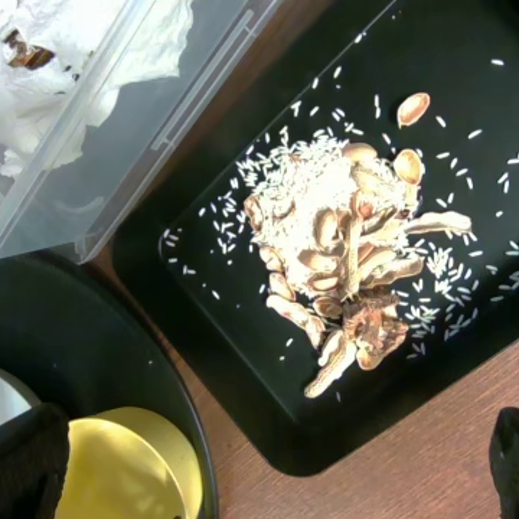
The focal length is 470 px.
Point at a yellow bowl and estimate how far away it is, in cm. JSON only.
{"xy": [131, 467], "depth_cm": 32.9}
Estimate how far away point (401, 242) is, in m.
0.270
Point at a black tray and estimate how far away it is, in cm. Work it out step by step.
Position in the image: (430, 45)
Edge pixels: (305, 36), (512, 341)
Apparent size = √((512 − 305)² + (341 − 36)²) = 369 px
True size ≈ 19.6 cm
Depth = focal length × true size / apparent size = 470 × 19.6 / 369 = 25.0 cm
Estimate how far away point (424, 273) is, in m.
0.271
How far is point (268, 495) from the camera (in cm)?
32.5
